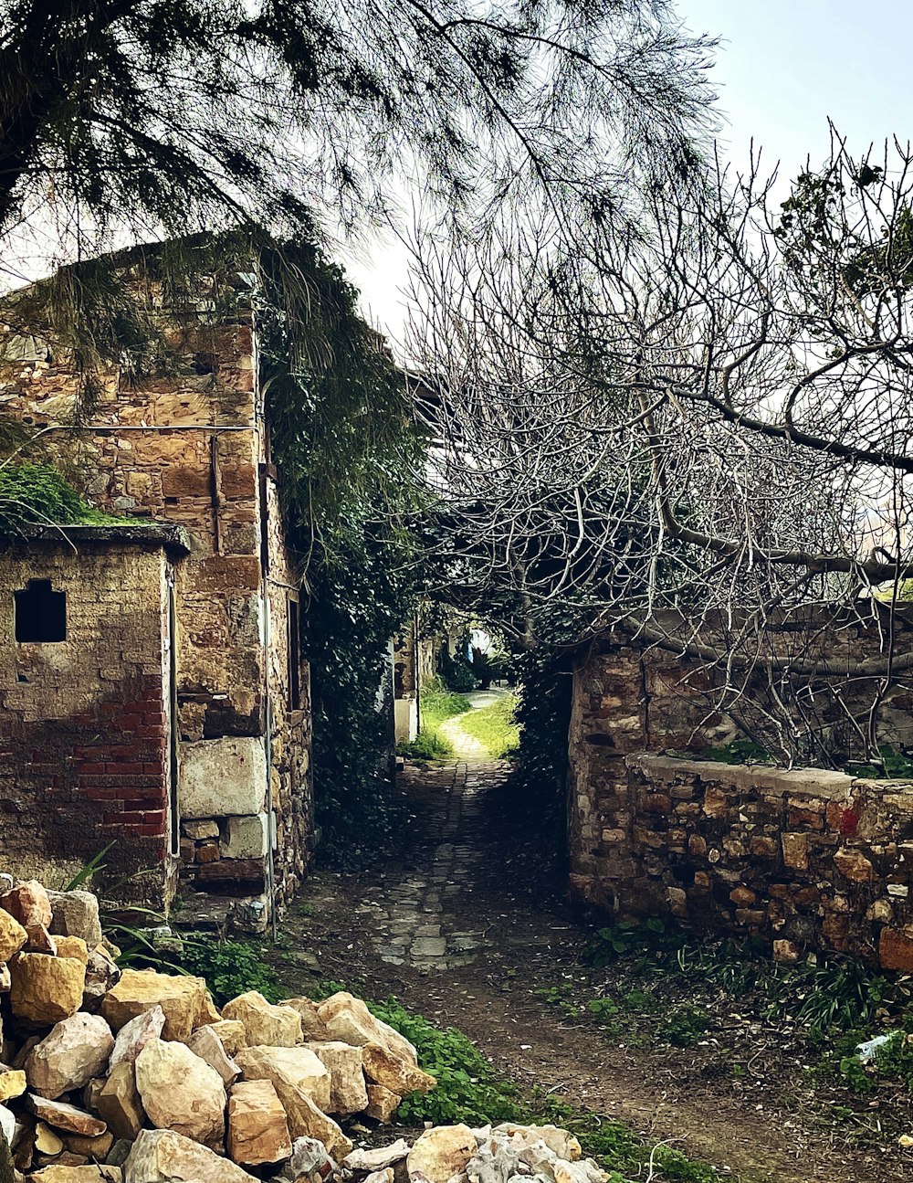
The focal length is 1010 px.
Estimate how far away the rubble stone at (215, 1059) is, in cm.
365.2
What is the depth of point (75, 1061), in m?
3.451
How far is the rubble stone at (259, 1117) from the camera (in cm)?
341.2
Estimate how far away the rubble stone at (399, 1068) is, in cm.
425.0
